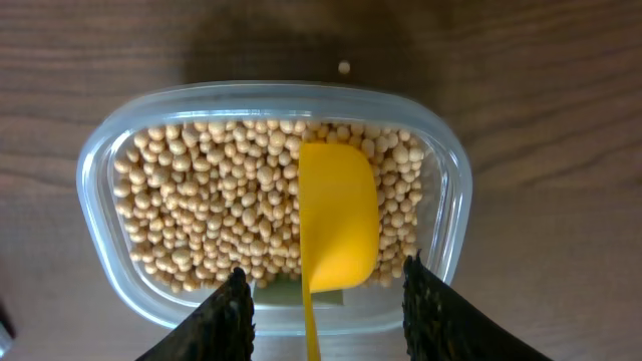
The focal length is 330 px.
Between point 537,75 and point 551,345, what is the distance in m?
0.237

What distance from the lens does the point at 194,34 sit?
171 mm

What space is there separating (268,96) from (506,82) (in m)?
0.141

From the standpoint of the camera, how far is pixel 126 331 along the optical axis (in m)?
0.268

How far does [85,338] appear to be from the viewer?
0.891 ft

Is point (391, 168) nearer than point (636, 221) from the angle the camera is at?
Yes

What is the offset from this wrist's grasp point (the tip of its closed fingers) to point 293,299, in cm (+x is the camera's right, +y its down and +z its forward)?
(-1.3, 2.8, 7.5)

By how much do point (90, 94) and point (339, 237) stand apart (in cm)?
16.5

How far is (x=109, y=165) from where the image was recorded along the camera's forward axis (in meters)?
0.132

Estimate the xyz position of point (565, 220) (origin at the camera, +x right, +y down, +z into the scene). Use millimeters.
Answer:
(170, 28, 222)

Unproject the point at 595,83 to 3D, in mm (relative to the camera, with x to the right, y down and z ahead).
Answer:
(156, -54, 182)

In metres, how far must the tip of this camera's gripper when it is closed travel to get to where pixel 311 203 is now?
0.044

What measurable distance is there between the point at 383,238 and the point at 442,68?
98 millimetres

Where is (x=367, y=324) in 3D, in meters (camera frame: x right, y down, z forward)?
(0.025, 0.073, 0.163)

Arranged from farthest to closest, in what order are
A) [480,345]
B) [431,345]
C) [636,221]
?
[636,221], [431,345], [480,345]

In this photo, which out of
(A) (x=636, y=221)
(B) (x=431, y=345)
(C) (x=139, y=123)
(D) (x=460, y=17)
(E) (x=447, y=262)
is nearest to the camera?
(B) (x=431, y=345)

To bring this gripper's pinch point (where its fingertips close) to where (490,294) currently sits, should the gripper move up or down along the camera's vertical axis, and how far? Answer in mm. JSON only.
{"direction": "down", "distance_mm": 55}

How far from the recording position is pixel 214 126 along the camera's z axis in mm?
130

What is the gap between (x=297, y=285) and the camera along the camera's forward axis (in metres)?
0.173

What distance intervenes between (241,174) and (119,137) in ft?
0.162

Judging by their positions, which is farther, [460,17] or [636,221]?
[636,221]

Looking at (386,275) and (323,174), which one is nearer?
(323,174)

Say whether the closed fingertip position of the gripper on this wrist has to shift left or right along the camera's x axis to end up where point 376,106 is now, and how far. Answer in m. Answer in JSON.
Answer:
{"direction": "right", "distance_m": 0.022}

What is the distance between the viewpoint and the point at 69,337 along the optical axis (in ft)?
0.888

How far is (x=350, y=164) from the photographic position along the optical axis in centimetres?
13.5

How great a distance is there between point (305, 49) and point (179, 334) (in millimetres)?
150

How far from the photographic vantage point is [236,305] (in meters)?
0.091
